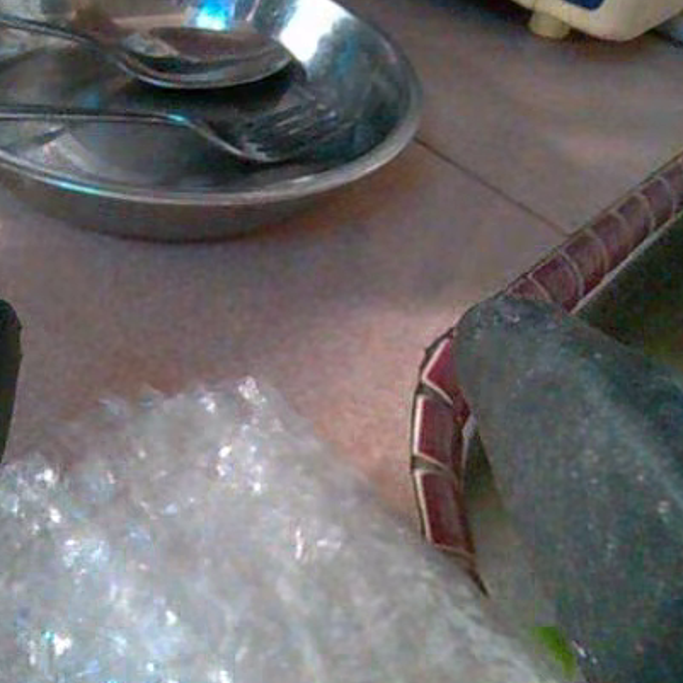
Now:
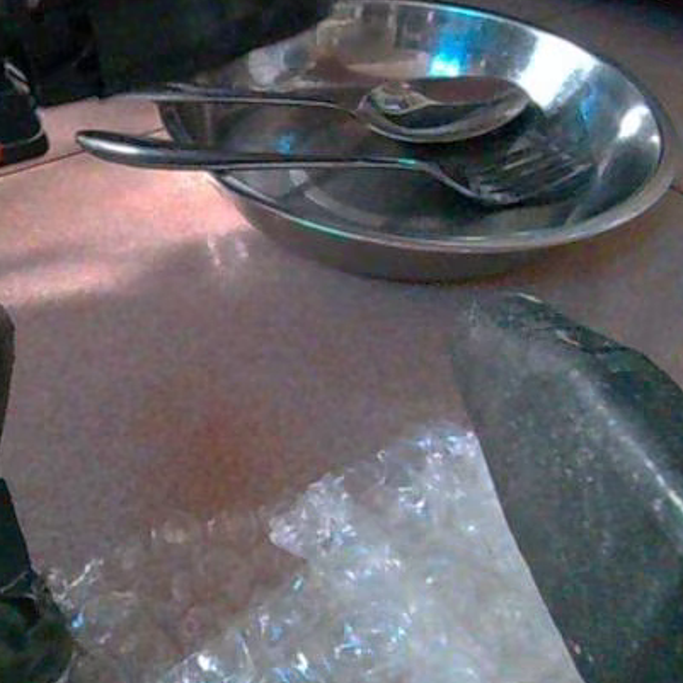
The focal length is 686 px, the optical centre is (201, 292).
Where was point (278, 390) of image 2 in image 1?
hidden
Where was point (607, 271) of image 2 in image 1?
[362, 226]
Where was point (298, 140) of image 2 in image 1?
[58, 94]
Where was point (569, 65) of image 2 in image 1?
[328, 21]
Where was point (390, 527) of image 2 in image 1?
[97, 508]
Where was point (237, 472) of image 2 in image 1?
out of view
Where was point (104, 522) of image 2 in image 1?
out of view
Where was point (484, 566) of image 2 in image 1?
[192, 540]
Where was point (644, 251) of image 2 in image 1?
[397, 205]
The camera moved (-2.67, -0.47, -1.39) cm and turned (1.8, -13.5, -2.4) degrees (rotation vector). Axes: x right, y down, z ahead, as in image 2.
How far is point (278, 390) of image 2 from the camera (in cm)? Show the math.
Same point in image 1: hidden, so can't triangulate
Depth ≈ 18.0 cm
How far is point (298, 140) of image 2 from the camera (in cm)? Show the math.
Same point in image 1: (58, 94)
Lens distortion: small
With the camera's turn undone = (58, 94) rotated by (-1.8, 13.5, 2.4) degrees = (230, 118)
Disparity in x = 230 − 298 = -68 px
Pixels from centre = 230 − 201 = 29 px
Depth = (focal length × move right − pixels from centre × move ahead) ÷ disparity = (686 × (-2.67) − 29 × (-1.39)) ÷ (-68) = (-1831.62 − (-40.31)) ÷ (-68) = -1791.31 ÷ (-68) = 26.3 cm
